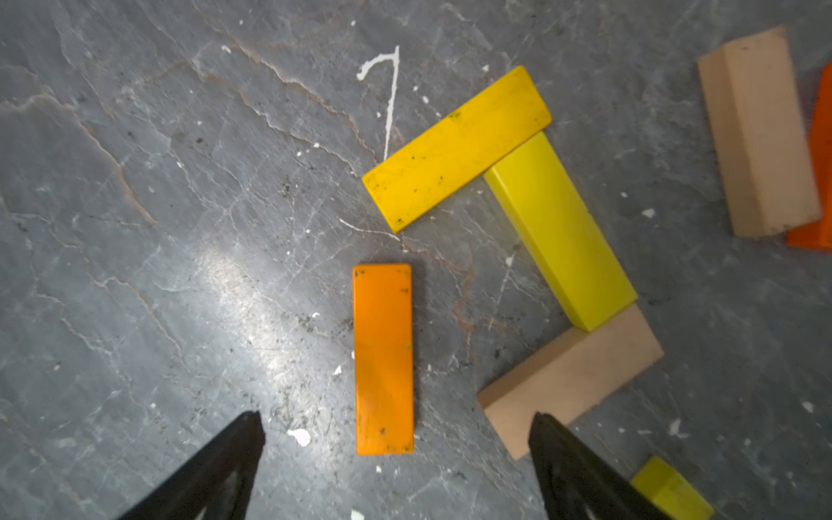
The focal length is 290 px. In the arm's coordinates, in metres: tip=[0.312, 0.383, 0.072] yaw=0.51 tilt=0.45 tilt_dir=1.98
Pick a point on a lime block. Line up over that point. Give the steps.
Lime block: pixel (558, 234)
Spot straight below the gripper: (398, 373)
Gap right in the picture ≈ 0.076 m
Gap up in the picture ≈ 0.062 m
Picture right, in the arm's axes = (cos(yaw), sin(yaw)) = (cos(0.51), sin(0.51)) = (0.873, 0.488)
Picture up, in the arm's axes = (-sin(yaw), cos(yaw)) = (-0.488, 0.873)
Move = gap right × picture right + gap up × picture up = 0.076 × (0.873, 0.488) + 0.062 × (-0.488, 0.873) = (0.036, 0.091) m
Target = tip + move = (0.312, 0.383) + (0.036, 0.091) = (0.348, 0.474) m
Distance to move = √(0.036² + 0.091²) = 0.098 m
Lined up already (within 0.02 m)? 0.098 ≥ 0.02, so no
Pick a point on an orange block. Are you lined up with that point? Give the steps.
Orange block: pixel (382, 360)
Spot straight below the gripper: (398, 373)
Gap right in the picture ≈ -0.007 m
Gap up in the picture ≈ 0.005 m
Picture right, in the arm's axes = (cos(yaw), sin(yaw)) = (cos(0.51), sin(0.51)) = (0.873, 0.488)
Picture up, in the arm's axes = (-sin(yaw), cos(yaw)) = (-0.488, 0.873)
Move = gap right × picture right + gap up × picture up = -0.007 × (0.873, 0.488) + 0.005 × (-0.488, 0.873) = (-0.009, 0.001) m
Target = tip + move = (0.312, 0.383) + (-0.009, 0.001) = (0.303, 0.384) m
Distance to move = √((-0.009)² + 0.001²) = 0.009 m
Lined up (within 0.02 m)? 0.009 < 0.02, so yes
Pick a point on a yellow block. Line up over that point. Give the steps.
Yellow block: pixel (455, 149)
Spot straight below the gripper: (398, 373)
Gap right in the picture ≈ 0.026 m
Gap up in the picture ≈ 0.098 m
Picture right, in the arm's axes = (cos(yaw), sin(yaw)) = (cos(0.51), sin(0.51)) = (0.873, 0.488)
Picture up, in the arm's axes = (-sin(yaw), cos(yaw)) = (-0.488, 0.873)
Move = gap right × picture right + gap up × picture up = 0.026 × (0.873, 0.488) + 0.098 × (-0.488, 0.873) = (-0.025, 0.098) m
Target = tip + move = (0.312, 0.383) + (-0.025, 0.098) = (0.287, 0.481) m
Distance to move = √((-0.025)² + 0.098²) = 0.101 m
Lined up already (within 0.02 m)? 0.101 ≥ 0.02, so no
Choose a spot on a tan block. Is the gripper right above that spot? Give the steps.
Tan block: pixel (572, 378)
Spot straight below the gripper: (398, 373)
Gap right in the picture ≈ 0.084 m
Gap up in the picture ≈ -0.003 m
Picture right, in the arm's axes = (cos(yaw), sin(yaw)) = (cos(0.51), sin(0.51)) = (0.873, 0.488)
Picture up, in the arm's axes = (-sin(yaw), cos(yaw)) = (-0.488, 0.873)
Move = gap right × picture right + gap up × picture up = 0.084 × (0.873, 0.488) + (-0.003) × (-0.488, 0.873) = (0.075, 0.038) m
Target = tip + move = (0.312, 0.383) + (0.075, 0.038) = (0.387, 0.421) m
Distance to move = √(0.075² + 0.038²) = 0.084 m
Lined up (within 0.02 m)? 0.084 ≥ 0.02, so no
